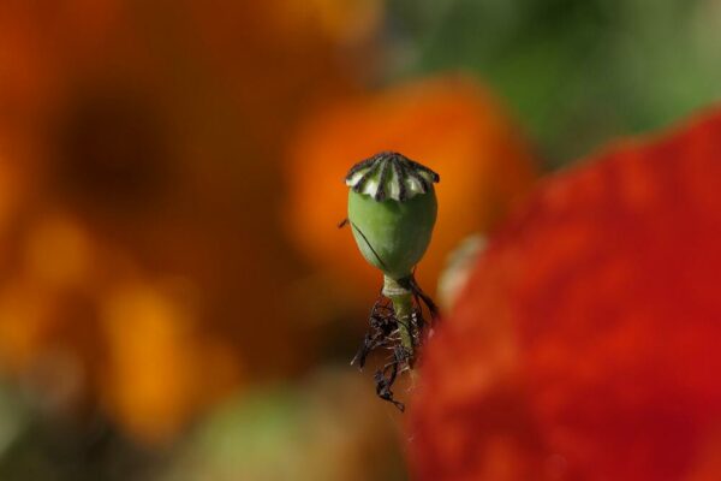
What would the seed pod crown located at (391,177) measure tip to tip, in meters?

0.012 m

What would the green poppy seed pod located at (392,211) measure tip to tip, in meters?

0.016 m

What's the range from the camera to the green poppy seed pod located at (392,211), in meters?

0.263 m

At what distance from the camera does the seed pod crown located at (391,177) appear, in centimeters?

26.2 cm

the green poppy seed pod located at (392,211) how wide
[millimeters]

11 mm

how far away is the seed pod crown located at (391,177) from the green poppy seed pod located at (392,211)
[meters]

0.004 m

